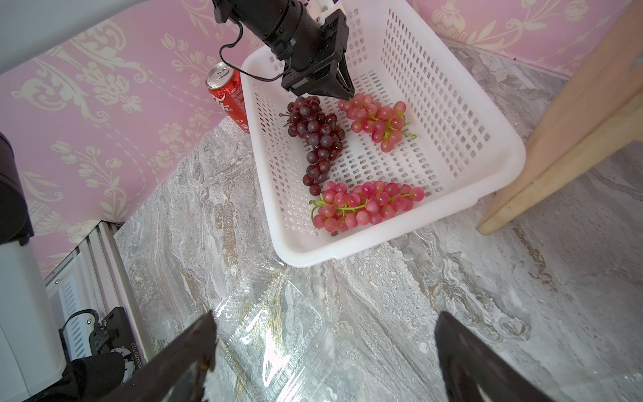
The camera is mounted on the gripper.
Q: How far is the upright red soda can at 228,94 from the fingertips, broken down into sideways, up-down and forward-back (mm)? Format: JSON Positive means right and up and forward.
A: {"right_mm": -156, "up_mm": 63, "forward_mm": 337}
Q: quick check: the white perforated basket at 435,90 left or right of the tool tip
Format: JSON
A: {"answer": "right"}
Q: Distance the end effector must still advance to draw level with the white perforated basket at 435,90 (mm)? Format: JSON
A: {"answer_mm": 261}
